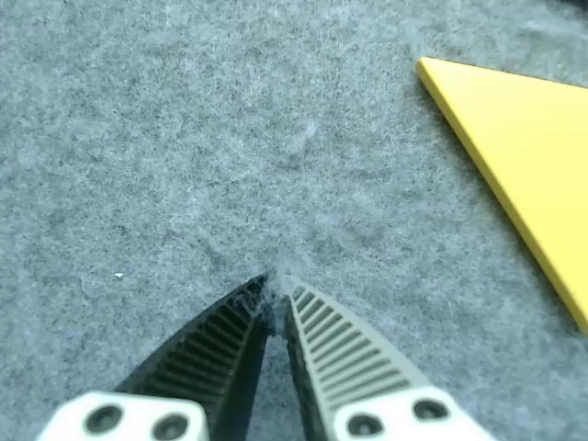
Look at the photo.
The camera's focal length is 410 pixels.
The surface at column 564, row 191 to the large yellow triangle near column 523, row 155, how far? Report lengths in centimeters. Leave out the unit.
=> 1.5
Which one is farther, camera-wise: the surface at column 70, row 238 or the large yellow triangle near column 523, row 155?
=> surface at column 70, row 238
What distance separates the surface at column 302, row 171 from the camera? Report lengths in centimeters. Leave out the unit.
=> 14.0
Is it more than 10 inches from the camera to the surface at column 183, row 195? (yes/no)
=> no
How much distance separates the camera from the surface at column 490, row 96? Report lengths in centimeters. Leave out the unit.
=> 12.3
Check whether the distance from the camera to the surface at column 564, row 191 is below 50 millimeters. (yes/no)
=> no
